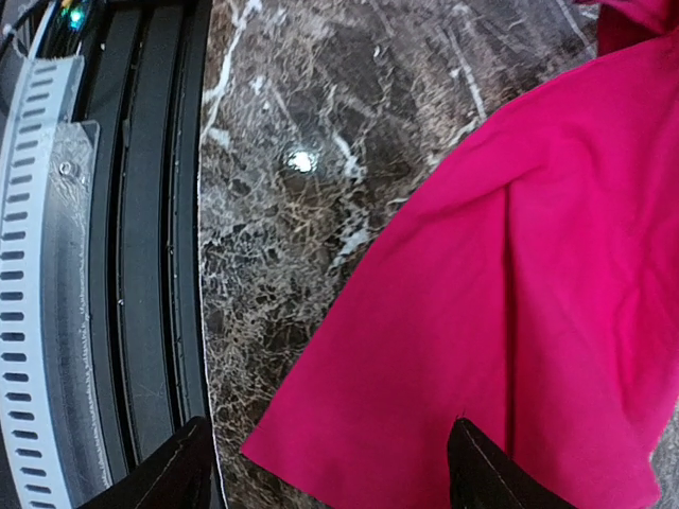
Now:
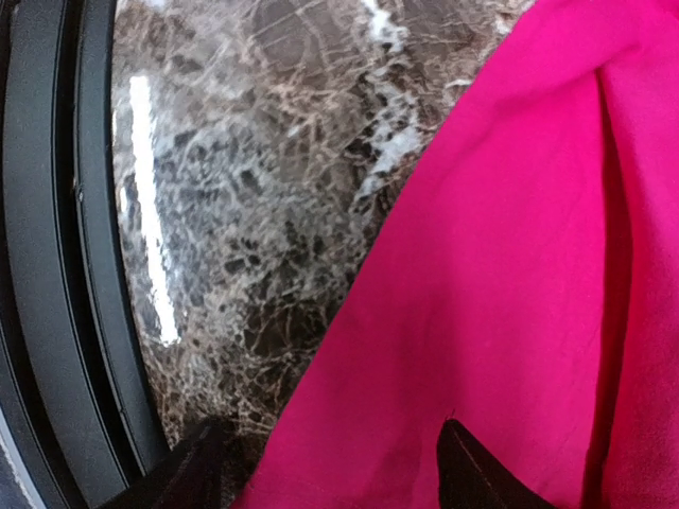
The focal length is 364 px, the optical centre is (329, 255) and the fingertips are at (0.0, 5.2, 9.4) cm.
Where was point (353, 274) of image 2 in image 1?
[326, 309]
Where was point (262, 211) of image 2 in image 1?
[278, 271]
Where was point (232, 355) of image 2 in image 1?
[255, 349]
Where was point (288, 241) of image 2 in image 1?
[291, 288]
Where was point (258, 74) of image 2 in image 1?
[280, 195]
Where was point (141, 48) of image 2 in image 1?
[215, 171]
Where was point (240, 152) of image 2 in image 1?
[268, 238]
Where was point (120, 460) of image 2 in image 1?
[173, 413]
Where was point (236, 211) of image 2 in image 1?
[264, 270]
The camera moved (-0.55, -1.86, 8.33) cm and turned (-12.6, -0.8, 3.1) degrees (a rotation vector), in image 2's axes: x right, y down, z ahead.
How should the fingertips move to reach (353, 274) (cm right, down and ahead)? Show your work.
In image 1: (326, 309)
Lens distortion: small
Without the rotation = (326, 309) rotated by (12.6, 0.8, -3.1) degrees = (332, 228)
Disparity in y = 228 - 274 = -46 px
Pixels from centre = 228 - 255 = -27 px
Depth = (focal length * move down - pixels from centre * move ahead) / disparity = (364 * (-1.86) - (-27) * 8.33) / (-46) = (-677.04 - (-224.91)) / (-46) = -452.13 / (-46) = 9.8 cm
Right of the camera = (x - centre x) * depth / focal length = (353 - 329) * 9.8 / 364 = 0.6 cm
Down from the camera = (y - centre y) * depth / focal length = (274 - 255) * 9.8 / 364 = 0.5 cm
Offset = (right, down, depth) - fingertips = (0.6, 0.5, 9.8) - (0.0, 5.2, 9.4) = (0.6, -4.7, 0.4) cm
If I closed now, would that point be between the fingertips? no
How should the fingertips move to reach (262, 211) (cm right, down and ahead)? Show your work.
In image 1: (278, 271)
Lens distortion: too large to triangulate
Estimated depth ~ 9.6 cm
Right of the camera = (x - centre x) * depth / focal length = (262 - 329) * 9.6 / 364 = -1.8 cm
Down from the camera = (y - centre y) * depth / focal length = (211 - 255) * 9.6 / 364 = -1.2 cm
Offset = (right, down, depth) - fingertips = (-1.8, -1.2, 9.6) - (0.0, 5.2, 9.4) = (-1.8, -6.4, 0.2) cm
If I closed now, would that point be between the fingertips? no
